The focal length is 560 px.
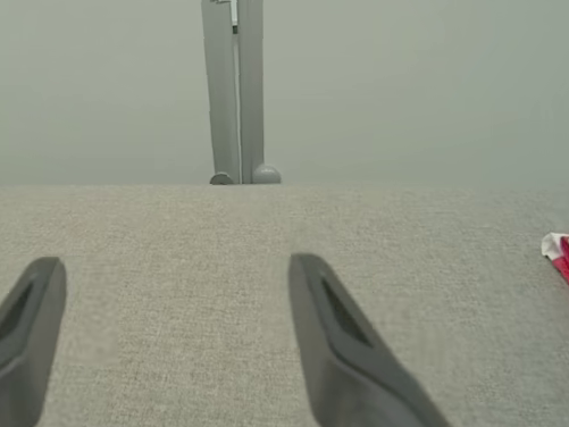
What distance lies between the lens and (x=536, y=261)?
0.366m

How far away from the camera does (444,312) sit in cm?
31.8

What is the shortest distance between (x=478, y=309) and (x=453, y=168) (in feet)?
1.710

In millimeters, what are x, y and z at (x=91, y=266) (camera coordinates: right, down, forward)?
(-123, 35, 346)

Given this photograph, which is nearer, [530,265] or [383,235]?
[530,265]

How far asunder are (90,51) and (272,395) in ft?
2.017

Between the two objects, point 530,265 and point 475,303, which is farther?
point 530,265

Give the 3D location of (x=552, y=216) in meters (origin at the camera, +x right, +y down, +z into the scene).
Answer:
(0.175, 0.003, 0.424)

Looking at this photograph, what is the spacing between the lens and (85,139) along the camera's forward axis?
78.7cm

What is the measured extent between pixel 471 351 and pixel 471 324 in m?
0.021

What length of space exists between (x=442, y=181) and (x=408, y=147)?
6.9 centimetres

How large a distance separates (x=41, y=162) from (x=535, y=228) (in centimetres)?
66.6

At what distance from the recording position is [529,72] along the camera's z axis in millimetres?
755

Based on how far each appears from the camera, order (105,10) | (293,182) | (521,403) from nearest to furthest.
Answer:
1. (521,403)
2. (105,10)
3. (293,182)

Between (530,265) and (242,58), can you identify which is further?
(242,58)

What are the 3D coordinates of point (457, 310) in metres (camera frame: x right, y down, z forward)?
(0.088, 0.051, 0.320)

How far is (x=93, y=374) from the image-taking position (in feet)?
0.857

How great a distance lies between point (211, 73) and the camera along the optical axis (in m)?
0.750

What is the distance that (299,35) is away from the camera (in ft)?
2.411

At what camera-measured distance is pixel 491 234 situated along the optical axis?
396mm

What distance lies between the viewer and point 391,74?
0.757 metres

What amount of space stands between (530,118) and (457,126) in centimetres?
8.5

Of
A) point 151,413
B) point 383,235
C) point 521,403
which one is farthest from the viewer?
point 383,235
